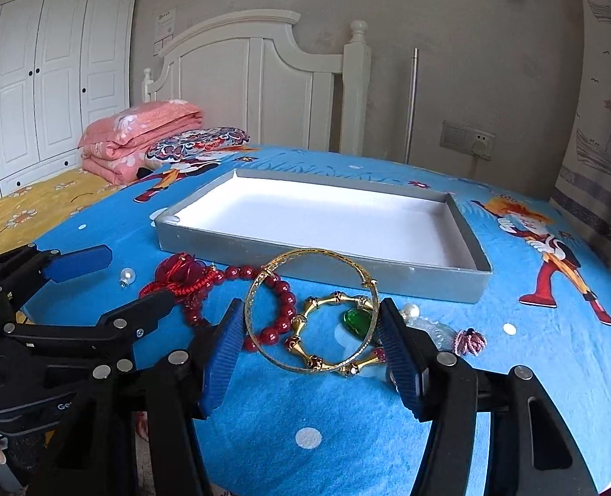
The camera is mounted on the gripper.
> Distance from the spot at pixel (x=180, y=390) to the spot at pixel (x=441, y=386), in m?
~0.072m
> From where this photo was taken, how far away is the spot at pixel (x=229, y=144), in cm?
Looks like 79.9cm.
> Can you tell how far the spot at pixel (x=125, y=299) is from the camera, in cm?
Looks like 18.4cm.
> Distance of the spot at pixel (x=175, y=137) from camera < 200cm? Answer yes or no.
yes
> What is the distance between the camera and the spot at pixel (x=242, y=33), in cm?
Roughly 88.1cm.
